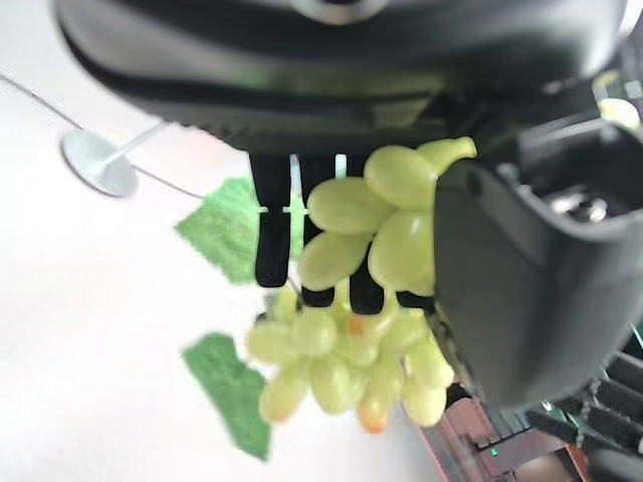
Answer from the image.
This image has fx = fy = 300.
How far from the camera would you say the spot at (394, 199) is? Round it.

Approximately 8 cm.

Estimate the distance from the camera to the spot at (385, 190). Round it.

Roughly 8 cm from the viewpoint.

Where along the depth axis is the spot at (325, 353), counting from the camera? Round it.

It's roughly 16 cm from the lens.

